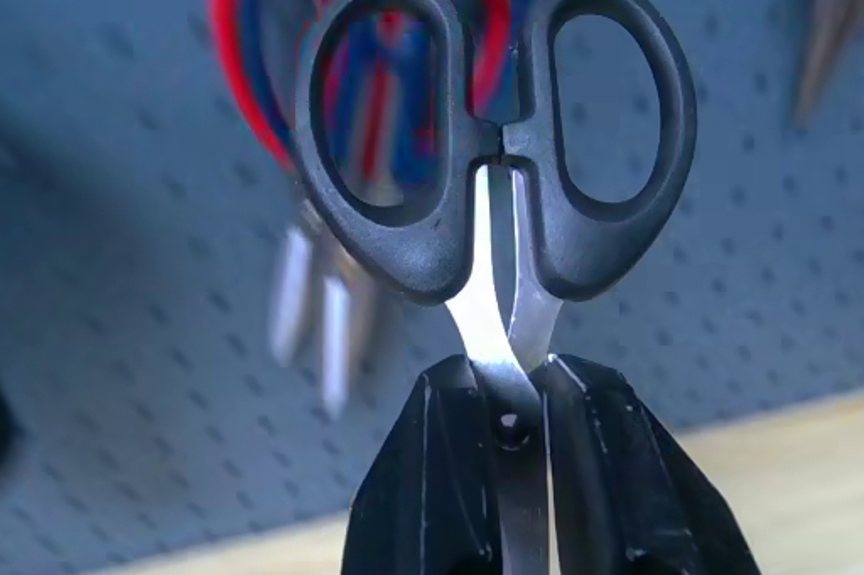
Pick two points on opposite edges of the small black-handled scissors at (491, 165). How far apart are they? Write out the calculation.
Physical size ≈ 6.0 cm
Edges: (369, 267), (664, 23)
Size in pixels = √((664 − 369)² + (267 − 23)²) = 383 px
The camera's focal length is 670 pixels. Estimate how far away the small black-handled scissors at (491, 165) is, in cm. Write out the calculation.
Depth = focal length × physical size ÷ size in pixels = 670 × 6.0 ÷ 383 = 10.5 cm
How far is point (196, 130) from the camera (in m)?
0.218
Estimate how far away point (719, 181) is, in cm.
27.0
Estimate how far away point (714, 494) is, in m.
0.073
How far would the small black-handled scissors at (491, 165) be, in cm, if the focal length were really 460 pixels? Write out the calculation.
Depth = focal length × physical size ÷ size in pixels = 460 × 6.0 ÷ 383 = 7.2 cm
